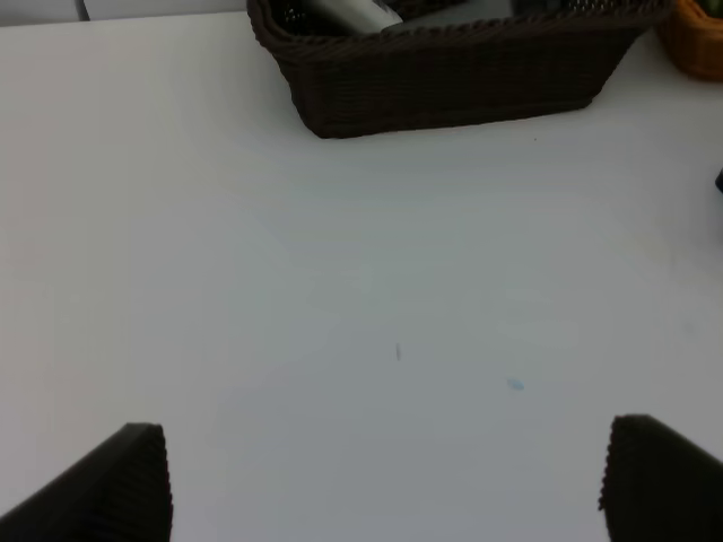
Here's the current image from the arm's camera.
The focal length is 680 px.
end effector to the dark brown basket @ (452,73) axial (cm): 41.4
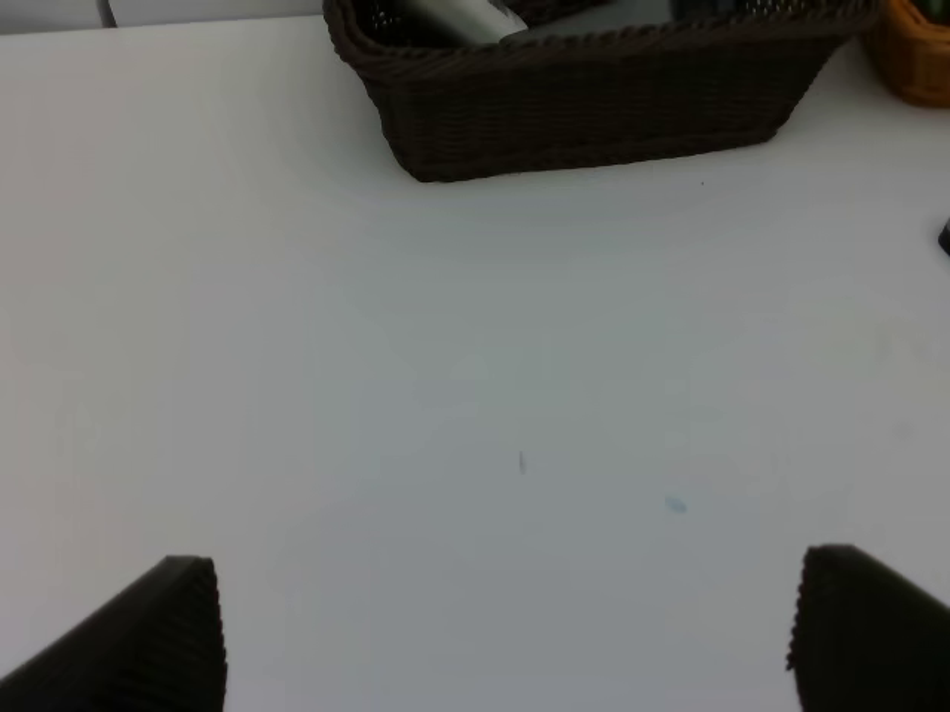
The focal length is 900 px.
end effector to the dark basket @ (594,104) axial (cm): 41.8
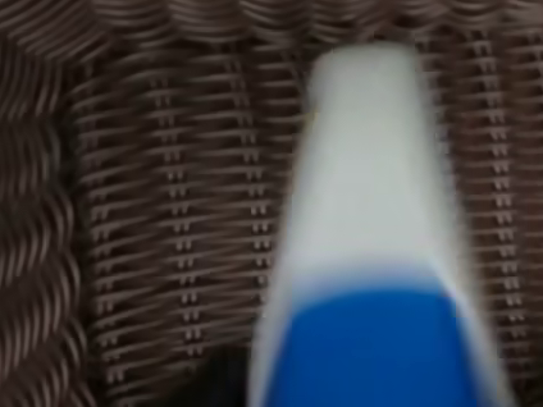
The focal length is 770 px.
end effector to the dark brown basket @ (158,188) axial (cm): 12.5
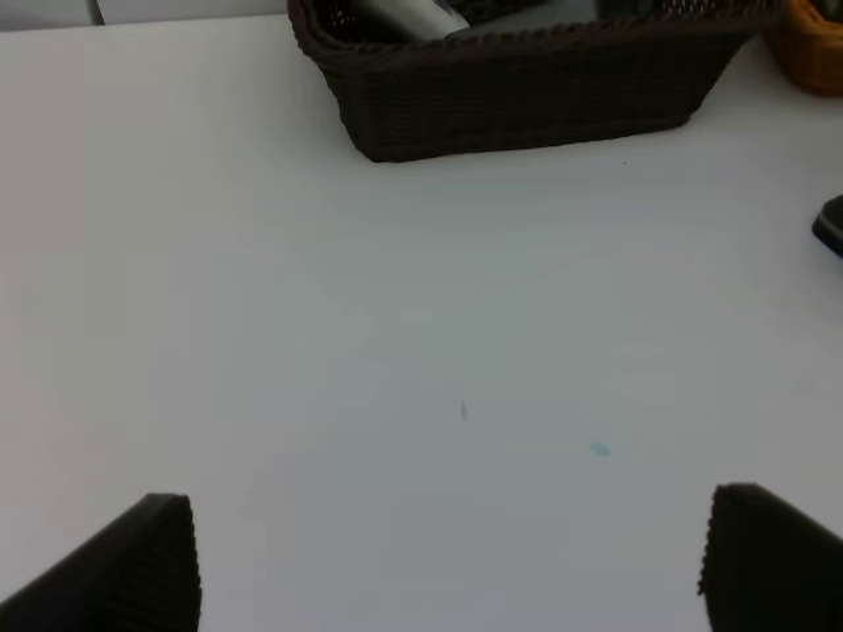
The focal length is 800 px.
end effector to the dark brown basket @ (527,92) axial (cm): 41.7
